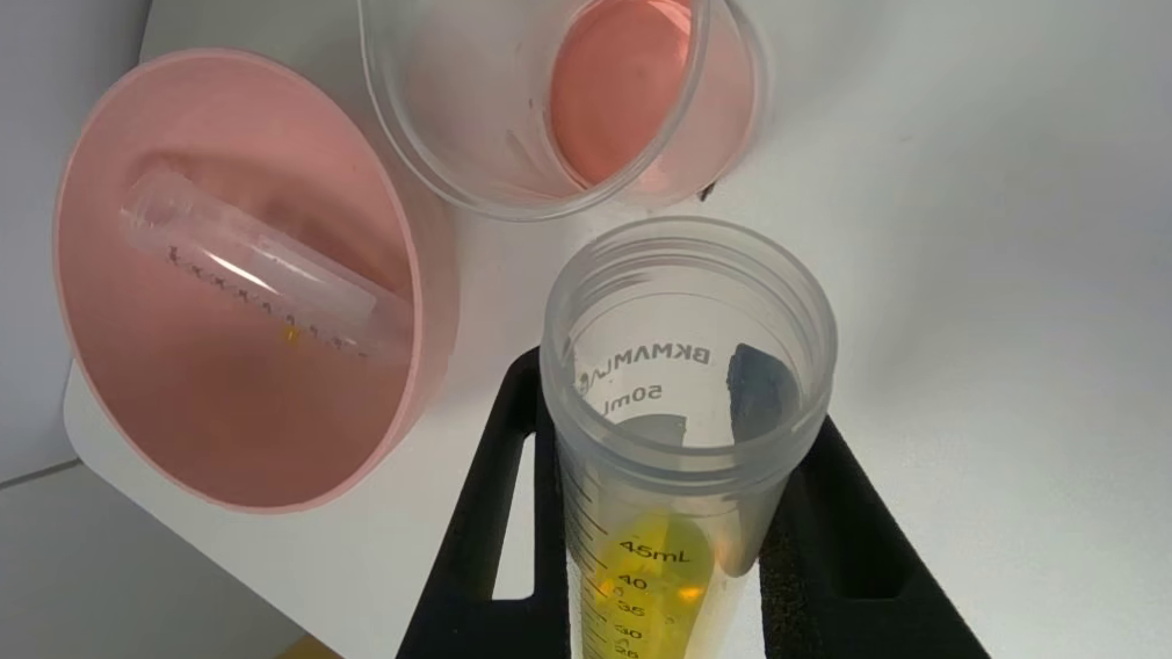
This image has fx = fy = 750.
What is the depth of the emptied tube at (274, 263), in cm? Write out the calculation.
True size ~ 2.8 cm
Edge pixels: (252, 302), (290, 237)
Apparent size = sqrt((290 - 252)**2 + (302 - 237)**2) = 75 px
Distance = focal length * true size / apparent size = 750 * 2.8 / 75 = 28.0 cm
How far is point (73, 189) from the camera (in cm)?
25.4
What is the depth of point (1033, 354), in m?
0.24
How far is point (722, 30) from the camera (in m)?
0.24
